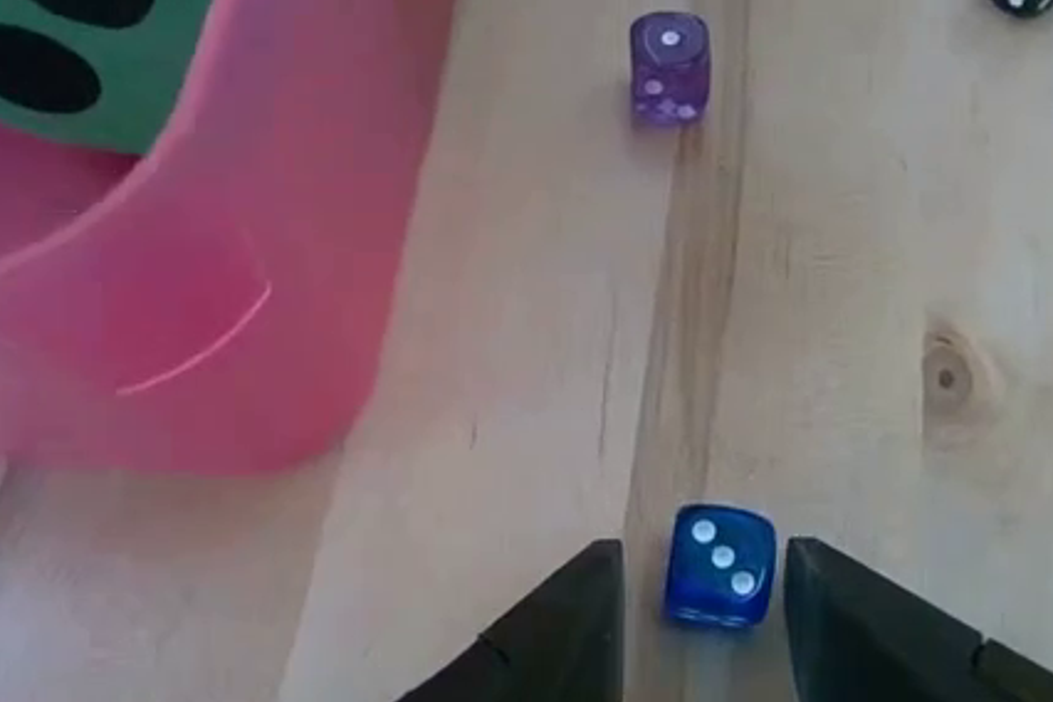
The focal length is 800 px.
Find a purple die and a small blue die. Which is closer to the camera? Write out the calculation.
Purple die: pixel (671, 53), depth ≈ 13.3 cm
Small blue die: pixel (725, 542), depth ≈ 10.7 cm
Compare the depths: 10.7 < 13.3
Closer to the camera: small blue die
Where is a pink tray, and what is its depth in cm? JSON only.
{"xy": [117, 310], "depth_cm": 6.4}
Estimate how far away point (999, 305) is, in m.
0.131
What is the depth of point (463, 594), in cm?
11.3
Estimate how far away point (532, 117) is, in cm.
14.3
